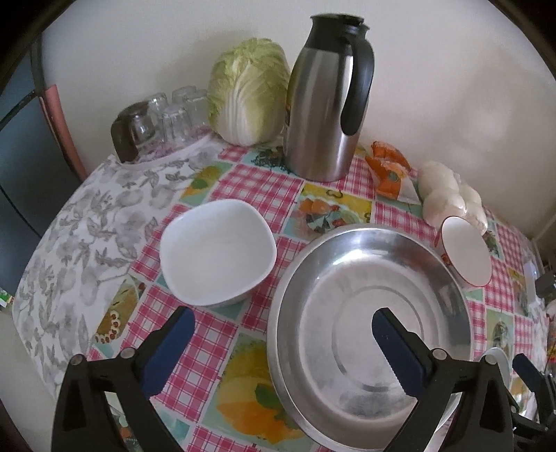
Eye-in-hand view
Prompt: Which is further off, the point at (436, 273) or the point at (243, 129)?
Response: point at (243, 129)

Prompt: What's the range from the camera to the point at (344, 200) (millimetres)? Just the number.
Response: 321

Prompt: what is distance of the point at (143, 327) to the camera
Report lengths in millimetres. Just the number.
Response: 198

Prompt: In this picture, how far from the camera is the point at (377, 166) (millimetres)? Just the number.
Response: 327

Prompt: Say which is more distant from the camera: the point at (246, 234) or the point at (122, 122).
Response: point at (122, 122)

Prompt: need distance the point at (436, 273) to the point at (122, 122)
Report lengths in millimetres. Just the number.
Response: 584

